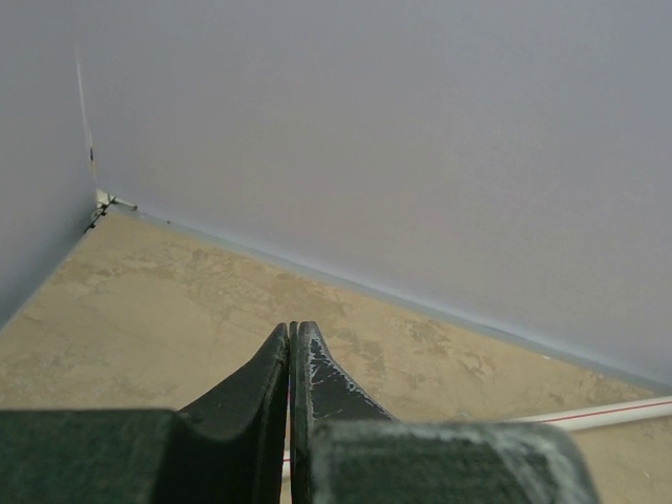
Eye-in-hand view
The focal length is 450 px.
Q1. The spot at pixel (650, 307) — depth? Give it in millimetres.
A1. The depth is 614 millimetres.

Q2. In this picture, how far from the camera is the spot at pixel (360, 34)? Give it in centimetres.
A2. Depth: 44.7 centimetres.

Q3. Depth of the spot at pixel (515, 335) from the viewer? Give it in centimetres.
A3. 69.4 centimetres from the camera.

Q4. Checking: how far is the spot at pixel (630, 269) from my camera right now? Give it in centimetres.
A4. Depth: 57.7 centimetres.

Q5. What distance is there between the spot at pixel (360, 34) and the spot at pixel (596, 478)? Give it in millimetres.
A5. ~595 millimetres

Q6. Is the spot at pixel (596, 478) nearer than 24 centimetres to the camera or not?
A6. no

